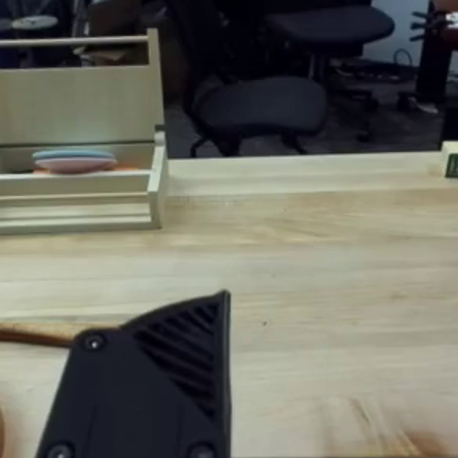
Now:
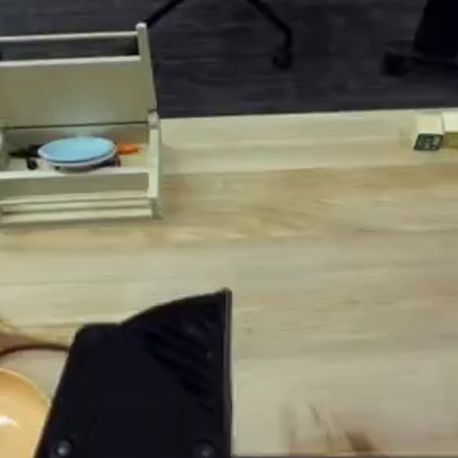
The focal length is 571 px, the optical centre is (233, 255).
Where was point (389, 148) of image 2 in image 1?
[418, 177]
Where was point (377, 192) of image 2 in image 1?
[410, 207]
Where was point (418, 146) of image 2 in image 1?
[449, 172]
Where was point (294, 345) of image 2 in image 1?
[324, 338]
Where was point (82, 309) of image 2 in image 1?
[54, 304]
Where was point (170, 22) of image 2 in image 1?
hidden
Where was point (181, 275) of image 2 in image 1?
[180, 273]
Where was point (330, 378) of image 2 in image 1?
[376, 371]
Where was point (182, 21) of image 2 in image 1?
hidden
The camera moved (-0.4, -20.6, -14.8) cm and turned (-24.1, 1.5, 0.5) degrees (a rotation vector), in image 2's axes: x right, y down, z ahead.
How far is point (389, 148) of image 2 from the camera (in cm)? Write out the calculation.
Match in image 1: (418, 177)
Lens distortion: small
Without the rotation = (418, 177) rotated by (24.1, -1.5, -0.5) degrees = (429, -100)
Shift in y = -100 - 148 = -248 px
Pixels from centre = -100 - 255 = -355 px
Depth = (focal length × move down - pixels from centre × move ahead) / shift = (571 × (-20.6) - (-355) × (-14.8)) / (-248) = (-11762.6 - 5254) / (-248) = -17016.6 / (-248) = 68.6 cm
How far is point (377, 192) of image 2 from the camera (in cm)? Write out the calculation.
Match in image 1: (410, 207)
Lens distortion: small
Without the rotation = (410, 207) rotated by (24.1, -1.5, -0.5) degrees = (415, -60)
Shift in y = -60 - 192 = -252 px
Pixels from centre = -60 - 255 = -315 px
Depth = (focal length × move down - pixels from centre × move ahead) / shift = (571 × (-20.6) - (-315) × (-14.8)) / (-252) = (-11762.6 - 4662) / (-252) = -16424.6 / (-252) = 65.2 cm
